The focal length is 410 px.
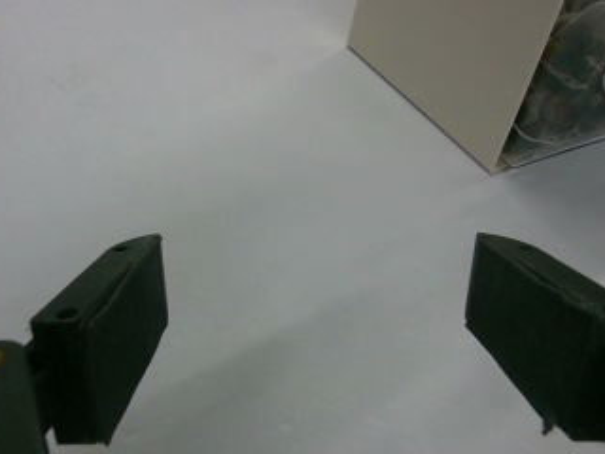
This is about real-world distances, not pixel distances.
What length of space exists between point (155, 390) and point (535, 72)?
20.0 cm

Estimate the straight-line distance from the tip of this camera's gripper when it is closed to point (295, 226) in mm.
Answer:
62

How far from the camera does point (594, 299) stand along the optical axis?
0.226 ft

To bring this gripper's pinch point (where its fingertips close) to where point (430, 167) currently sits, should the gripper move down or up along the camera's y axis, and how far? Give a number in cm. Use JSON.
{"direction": "up", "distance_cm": 3.8}

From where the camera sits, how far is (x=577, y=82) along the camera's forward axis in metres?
0.175

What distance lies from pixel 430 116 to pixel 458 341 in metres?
0.130

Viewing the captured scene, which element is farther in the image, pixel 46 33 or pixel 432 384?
pixel 46 33

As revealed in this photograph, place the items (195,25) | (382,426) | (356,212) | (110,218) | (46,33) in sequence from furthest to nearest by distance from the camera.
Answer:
1. (195,25)
2. (46,33)
3. (356,212)
4. (110,218)
5. (382,426)

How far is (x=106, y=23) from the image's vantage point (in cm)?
24.0

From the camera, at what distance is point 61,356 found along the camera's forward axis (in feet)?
0.200

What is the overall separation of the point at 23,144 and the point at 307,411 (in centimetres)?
16.3

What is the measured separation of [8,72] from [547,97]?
259 millimetres

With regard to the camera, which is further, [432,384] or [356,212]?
[356,212]

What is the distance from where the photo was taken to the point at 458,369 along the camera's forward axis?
0.150 metres

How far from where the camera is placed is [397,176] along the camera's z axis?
0.204 metres

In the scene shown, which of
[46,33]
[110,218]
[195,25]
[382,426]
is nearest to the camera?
[382,426]

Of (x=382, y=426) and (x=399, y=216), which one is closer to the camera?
(x=382, y=426)

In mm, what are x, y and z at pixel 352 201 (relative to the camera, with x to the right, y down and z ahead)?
(23, -12, 188)

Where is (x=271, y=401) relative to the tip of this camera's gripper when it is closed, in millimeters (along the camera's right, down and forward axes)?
(-15, 49, 18)

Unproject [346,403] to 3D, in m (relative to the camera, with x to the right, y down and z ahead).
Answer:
(0.015, 0.058, 0.136)

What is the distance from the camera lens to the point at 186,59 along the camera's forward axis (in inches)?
9.13

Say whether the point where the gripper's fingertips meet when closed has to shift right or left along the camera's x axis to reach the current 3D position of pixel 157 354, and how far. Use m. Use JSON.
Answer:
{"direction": "left", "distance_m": 0.053}

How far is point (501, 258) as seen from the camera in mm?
86

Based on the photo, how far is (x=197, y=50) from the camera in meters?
0.239

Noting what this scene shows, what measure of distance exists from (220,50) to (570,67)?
0.586 feet

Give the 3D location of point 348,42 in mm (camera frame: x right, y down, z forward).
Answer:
(30, -118, 265)

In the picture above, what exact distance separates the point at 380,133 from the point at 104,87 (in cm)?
14.6
